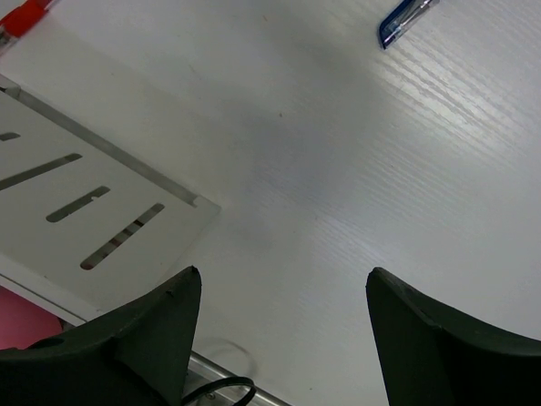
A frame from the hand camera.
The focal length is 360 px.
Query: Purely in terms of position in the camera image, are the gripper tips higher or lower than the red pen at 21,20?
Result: In the camera image, the gripper tips appear lower than the red pen at 21,20.
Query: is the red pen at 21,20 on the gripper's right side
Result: No
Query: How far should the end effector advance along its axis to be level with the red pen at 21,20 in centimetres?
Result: The red pen at 21,20: 17.0 centimetres.
